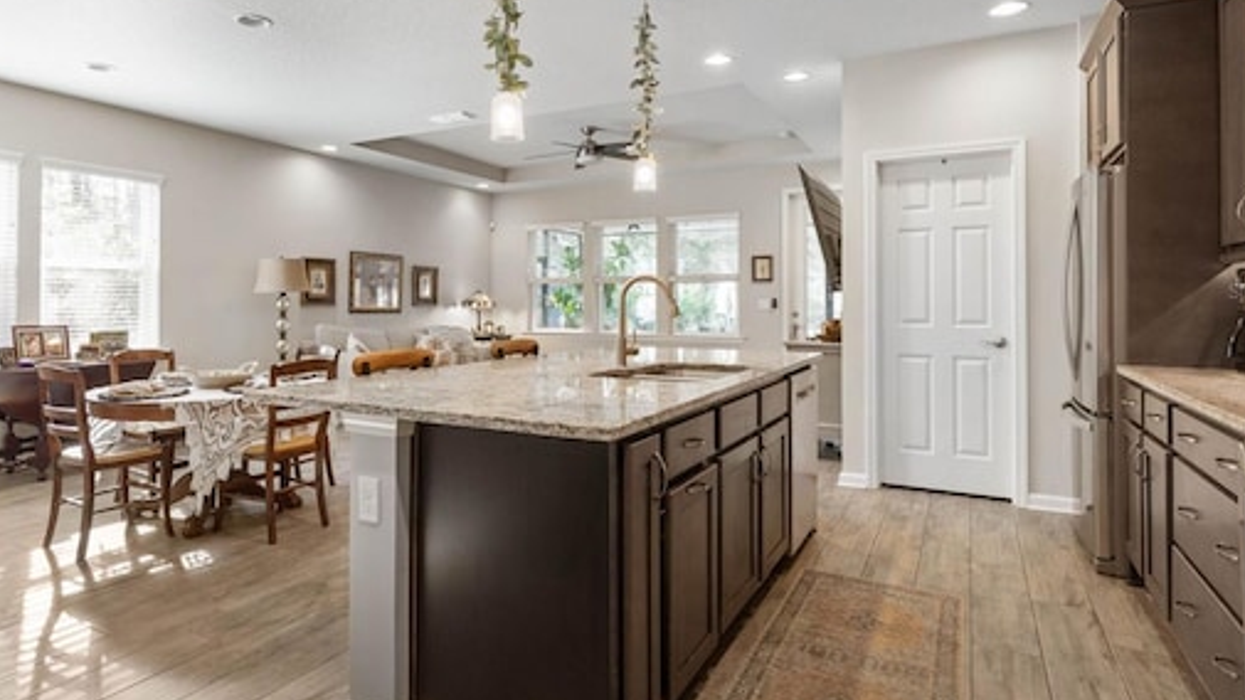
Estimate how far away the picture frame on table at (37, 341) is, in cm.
514.8
